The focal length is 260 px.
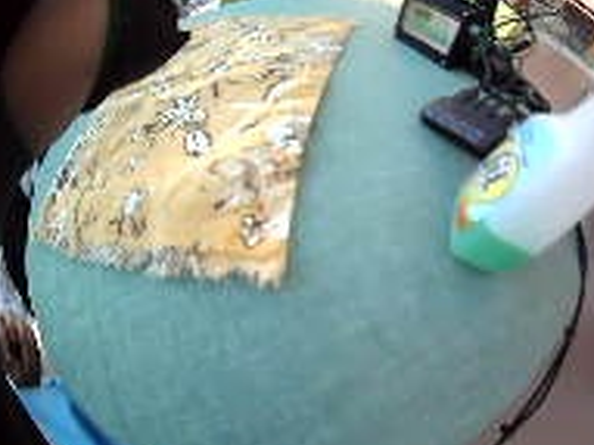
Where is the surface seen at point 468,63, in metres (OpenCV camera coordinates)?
(0.269, -0.278, 0.306)

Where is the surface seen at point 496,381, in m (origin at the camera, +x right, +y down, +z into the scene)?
(0.133, 0.117, 0.118)

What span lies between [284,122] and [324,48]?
0.618 feet

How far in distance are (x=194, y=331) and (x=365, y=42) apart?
453 millimetres

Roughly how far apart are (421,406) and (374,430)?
35 millimetres

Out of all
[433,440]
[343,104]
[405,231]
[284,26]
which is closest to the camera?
[433,440]

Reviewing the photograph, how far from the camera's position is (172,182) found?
21.3 centimetres

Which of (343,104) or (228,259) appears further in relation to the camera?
(343,104)

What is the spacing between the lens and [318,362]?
0.145m

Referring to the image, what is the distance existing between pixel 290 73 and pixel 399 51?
205mm

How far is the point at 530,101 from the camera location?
215 mm

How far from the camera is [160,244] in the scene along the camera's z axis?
0.612ft

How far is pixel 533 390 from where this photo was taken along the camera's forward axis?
106mm

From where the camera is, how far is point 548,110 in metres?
0.214

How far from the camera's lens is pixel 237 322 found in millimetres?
162

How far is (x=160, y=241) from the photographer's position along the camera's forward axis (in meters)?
0.187

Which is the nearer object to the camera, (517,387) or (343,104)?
(517,387)

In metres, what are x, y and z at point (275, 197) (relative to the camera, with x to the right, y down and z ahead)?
(-0.017, -0.019, 0.195)

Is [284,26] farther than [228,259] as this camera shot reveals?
Yes

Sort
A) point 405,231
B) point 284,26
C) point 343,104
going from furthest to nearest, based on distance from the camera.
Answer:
1. point 284,26
2. point 343,104
3. point 405,231

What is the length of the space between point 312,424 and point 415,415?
66 mm

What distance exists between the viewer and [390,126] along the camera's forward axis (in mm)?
237
